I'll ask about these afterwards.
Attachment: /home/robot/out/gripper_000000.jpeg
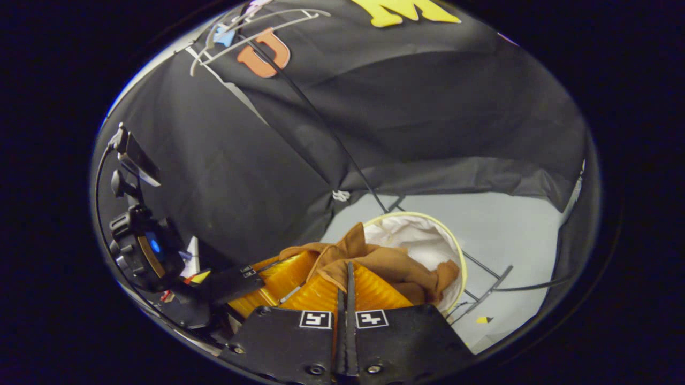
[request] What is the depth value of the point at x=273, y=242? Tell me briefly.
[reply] Maybe 122.0 cm.
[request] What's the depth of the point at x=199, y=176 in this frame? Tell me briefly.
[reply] Depth: 78.5 cm.
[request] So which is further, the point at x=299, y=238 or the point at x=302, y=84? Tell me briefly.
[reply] My answer is the point at x=299, y=238.
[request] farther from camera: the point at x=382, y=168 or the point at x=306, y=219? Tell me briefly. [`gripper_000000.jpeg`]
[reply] The point at x=306, y=219 is deeper.
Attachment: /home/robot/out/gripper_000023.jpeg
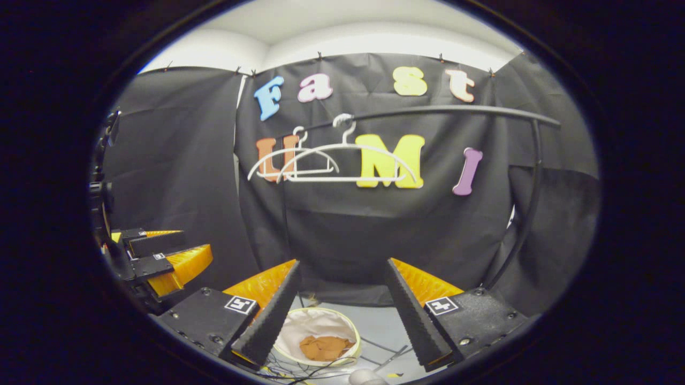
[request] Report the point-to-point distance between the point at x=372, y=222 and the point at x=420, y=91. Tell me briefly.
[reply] The distance is about 87.2 cm.
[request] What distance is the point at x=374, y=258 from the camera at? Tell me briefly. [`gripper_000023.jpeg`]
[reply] Somewhere near 95.5 cm.
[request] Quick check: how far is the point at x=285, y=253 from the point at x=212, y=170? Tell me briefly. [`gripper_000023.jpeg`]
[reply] Somewhere around 78.9 cm.
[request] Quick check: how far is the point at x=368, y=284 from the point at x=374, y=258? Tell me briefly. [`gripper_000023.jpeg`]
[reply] My estimate is 29.0 cm.
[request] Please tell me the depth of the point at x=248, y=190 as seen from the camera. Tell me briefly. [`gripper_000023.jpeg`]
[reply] Roughly 103.3 cm from the viewpoint.
